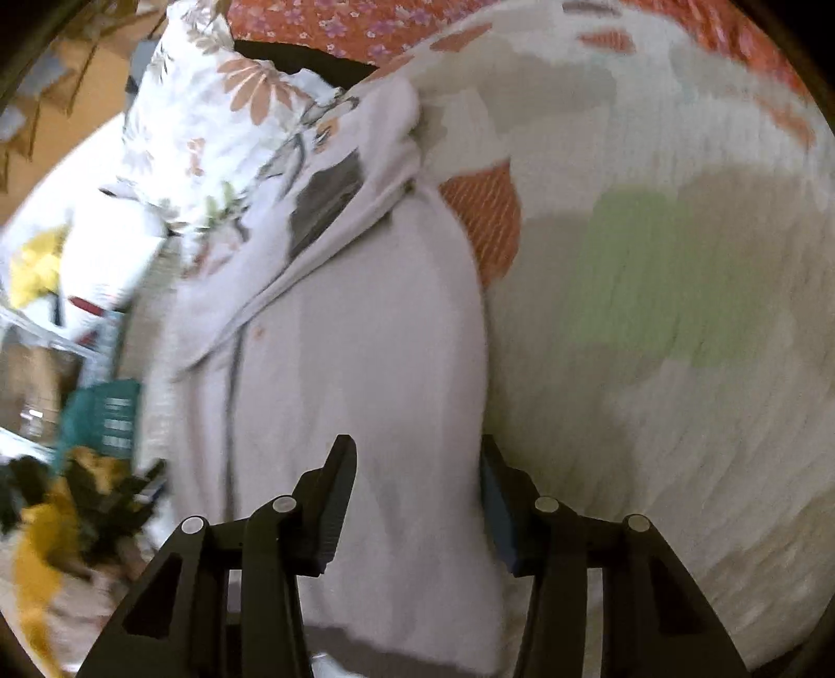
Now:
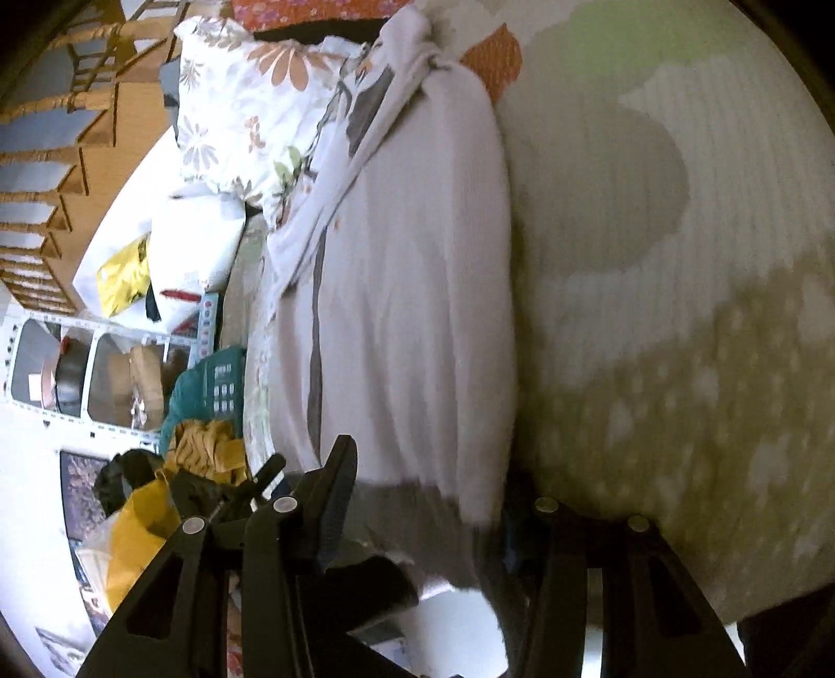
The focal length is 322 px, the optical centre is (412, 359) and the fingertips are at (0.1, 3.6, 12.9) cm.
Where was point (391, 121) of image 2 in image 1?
[344, 243]
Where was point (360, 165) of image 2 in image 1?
[298, 277]
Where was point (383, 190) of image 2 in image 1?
[322, 323]
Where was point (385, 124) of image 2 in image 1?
[337, 244]
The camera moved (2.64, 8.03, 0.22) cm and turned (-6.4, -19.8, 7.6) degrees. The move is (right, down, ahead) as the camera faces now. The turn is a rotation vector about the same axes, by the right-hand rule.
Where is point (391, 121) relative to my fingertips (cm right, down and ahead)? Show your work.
Same point in image 1: (344, 243)
Lens distortion: too large to triangulate
Depth ≈ 18.2 cm
Right of the camera ≈ -1.5 cm
Down from the camera ≈ -16.9 cm
From the fingertips = (right, down, depth) − fingertips = (-1.5, -16.9, 18.2) − (0.1, 3.6, 12.9) = (-1.6, -20.5, 5.3) cm
If I closed now, would that point be between the fingertips? no
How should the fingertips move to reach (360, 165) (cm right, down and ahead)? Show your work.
Same point in image 1: (298, 277)
Lens distortion: too large to triangulate
Depth ≈ 22.3 cm
Right of the camera ≈ -4.2 cm
Down from the camera ≈ -15.7 cm
From the fingertips = (right, down, depth) − fingertips = (-4.2, -15.7, 22.3) − (0.1, 3.6, 12.9) = (-4.3, -19.3, 9.4) cm
If I closed now, would that point be between the fingertips? no
